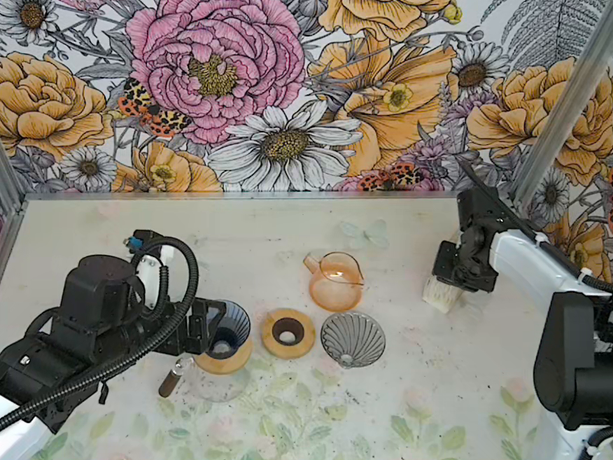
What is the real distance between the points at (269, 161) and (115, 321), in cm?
74.3
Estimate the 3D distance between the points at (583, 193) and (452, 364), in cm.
45.0
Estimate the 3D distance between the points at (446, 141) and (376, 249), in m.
0.29
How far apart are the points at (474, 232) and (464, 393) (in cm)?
34.0
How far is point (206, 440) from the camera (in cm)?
88.2
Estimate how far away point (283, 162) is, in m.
1.21
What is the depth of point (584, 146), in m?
1.06
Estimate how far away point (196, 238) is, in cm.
115.7
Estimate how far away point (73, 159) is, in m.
1.20
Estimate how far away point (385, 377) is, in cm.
95.5
